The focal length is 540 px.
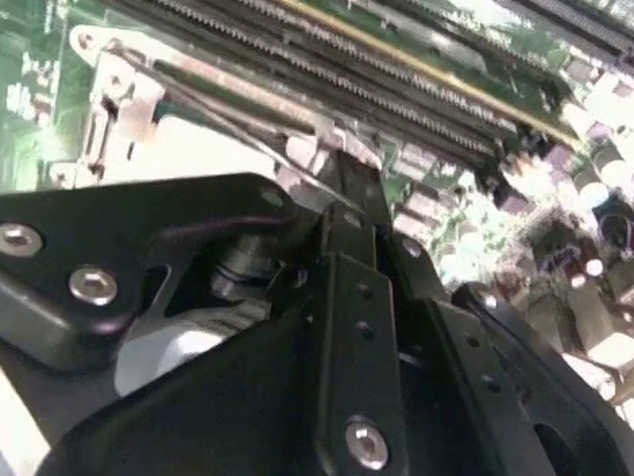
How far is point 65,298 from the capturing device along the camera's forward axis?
0.07 meters

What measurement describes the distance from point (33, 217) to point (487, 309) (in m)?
0.09

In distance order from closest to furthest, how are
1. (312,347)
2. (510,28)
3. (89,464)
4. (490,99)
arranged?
(89,464)
(312,347)
(490,99)
(510,28)

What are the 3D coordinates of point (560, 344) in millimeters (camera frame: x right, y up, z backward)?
(88, -38, -195)

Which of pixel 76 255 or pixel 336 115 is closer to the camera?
pixel 76 255

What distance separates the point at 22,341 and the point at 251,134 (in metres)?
0.11

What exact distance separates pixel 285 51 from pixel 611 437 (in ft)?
0.40

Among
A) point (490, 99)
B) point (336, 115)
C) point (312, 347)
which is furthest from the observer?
point (336, 115)

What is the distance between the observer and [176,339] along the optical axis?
24.5 cm

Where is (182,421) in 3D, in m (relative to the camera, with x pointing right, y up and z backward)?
(-0.016, -0.022, -0.064)

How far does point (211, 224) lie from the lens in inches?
3.73

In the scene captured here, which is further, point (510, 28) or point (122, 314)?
point (510, 28)

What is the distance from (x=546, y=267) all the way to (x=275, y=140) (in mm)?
105

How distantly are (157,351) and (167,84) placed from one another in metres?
0.13

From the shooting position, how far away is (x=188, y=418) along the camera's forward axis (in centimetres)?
6.5

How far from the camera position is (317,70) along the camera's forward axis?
0.506 ft

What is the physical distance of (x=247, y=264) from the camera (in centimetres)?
10.7

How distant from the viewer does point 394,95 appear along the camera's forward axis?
0.16 meters

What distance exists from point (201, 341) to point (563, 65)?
0.613ft

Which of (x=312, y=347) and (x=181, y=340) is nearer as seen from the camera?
(x=312, y=347)

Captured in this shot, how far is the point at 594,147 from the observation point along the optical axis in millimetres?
166

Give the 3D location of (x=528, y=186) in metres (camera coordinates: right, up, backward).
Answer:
(0.062, 0.015, -0.156)

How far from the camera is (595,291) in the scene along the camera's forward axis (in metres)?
0.20
